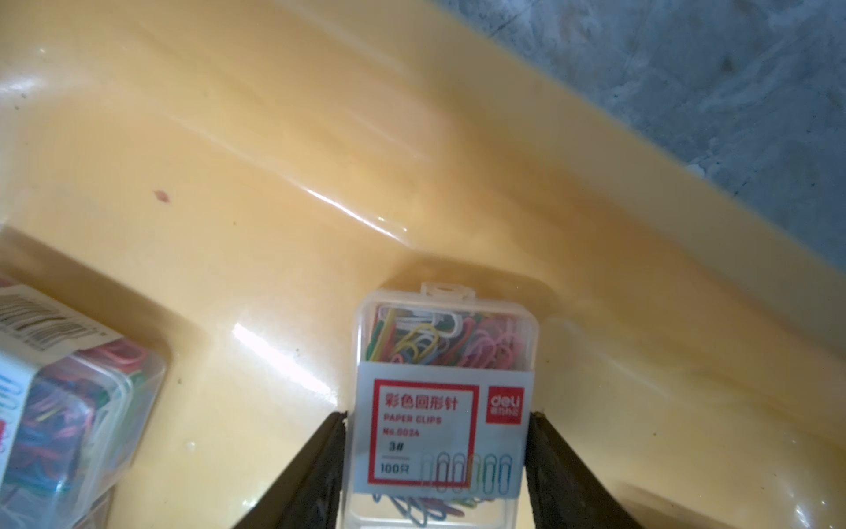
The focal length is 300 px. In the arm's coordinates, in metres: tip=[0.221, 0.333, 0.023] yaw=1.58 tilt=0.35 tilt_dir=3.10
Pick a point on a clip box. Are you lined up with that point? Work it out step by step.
Clip box: pixel (446, 349)
Spot straight below the gripper: (431, 431)
Gap right in the image ≈ 0.004 m
Gap up in the image ≈ 0.029 m
Image right, in the arm's axes = (cos(yaw), sin(yaw)) = (cos(1.58), sin(1.58)) = (-0.009, 1.000)
Image up, in the arm's axes = (-sin(yaw), cos(yaw)) = (-1.000, -0.009)
Move = gap right × image right + gap up × image up = 0.004 × (-0.009, 1.000) + 0.029 × (-1.000, -0.009) = (-0.029, 0.004) m
Goal = tip + move = (0.221, 0.333) + (-0.029, 0.004) = (0.192, 0.337) m
Distance to move = √((-0.029)² + 0.004²) = 0.029 m
Lined up (within 0.02 m)? 0.029 ≥ 0.02, so no
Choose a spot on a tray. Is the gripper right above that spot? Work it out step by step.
Tray: pixel (274, 184)
Spot straight below the gripper: (431, 431)
Gap right in the image ≈ -0.051 m
Gap up in the image ≈ 0.073 m
Image right, in the arm's axes = (cos(yaw), sin(yaw)) = (cos(1.58), sin(1.58)) = (-0.009, 1.000)
Image up, in the arm's axes = (-sin(yaw), cos(yaw)) = (-1.000, -0.009)
Move = gap right × image right + gap up × image up = -0.051 × (-0.009, 1.000) + 0.073 × (-1.000, -0.009) = (-0.073, -0.052) m
Goal = tip + move = (0.221, 0.333) + (-0.073, -0.052) = (0.148, 0.281) m
Distance to move = √((-0.073)² + (-0.052)²) = 0.090 m
Lined up (within 0.02 m)? 0.090 ≥ 0.02, so no
